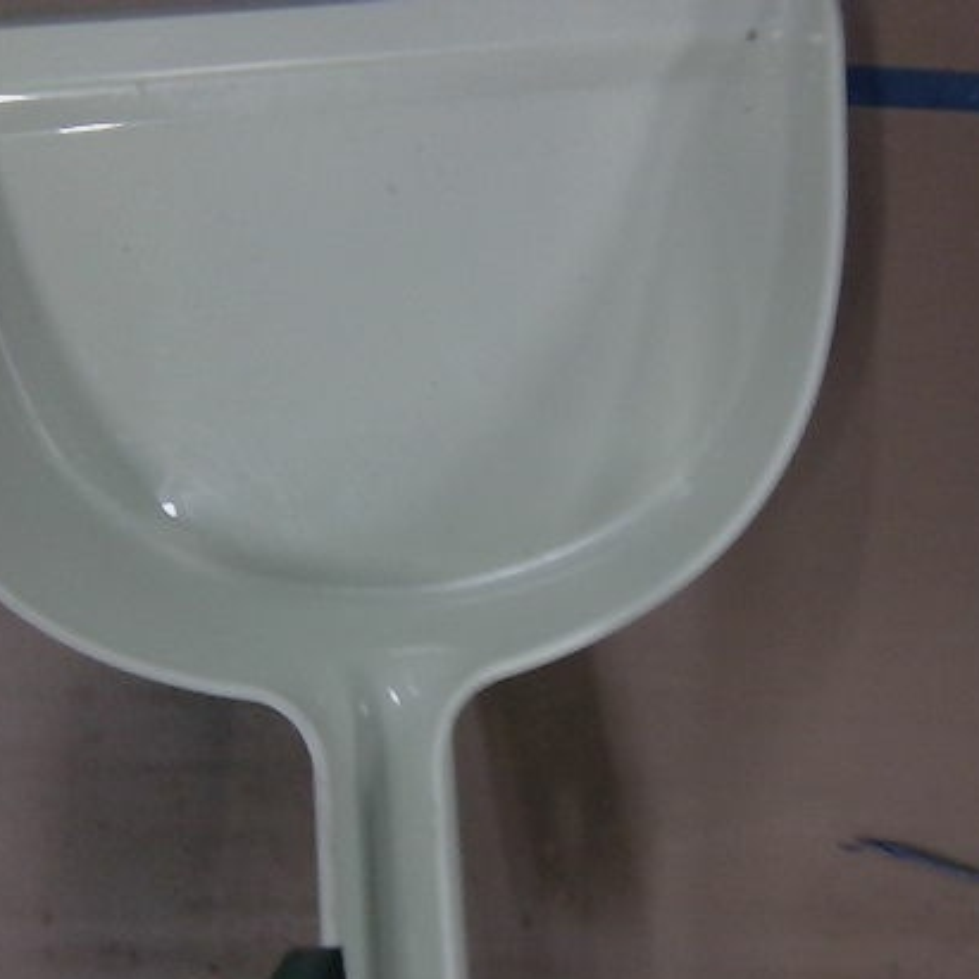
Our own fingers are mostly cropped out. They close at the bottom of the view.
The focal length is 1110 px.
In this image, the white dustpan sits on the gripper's left.
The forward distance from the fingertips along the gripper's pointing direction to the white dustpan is fifteen centimetres.
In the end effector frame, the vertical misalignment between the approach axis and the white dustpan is ten centimetres up.
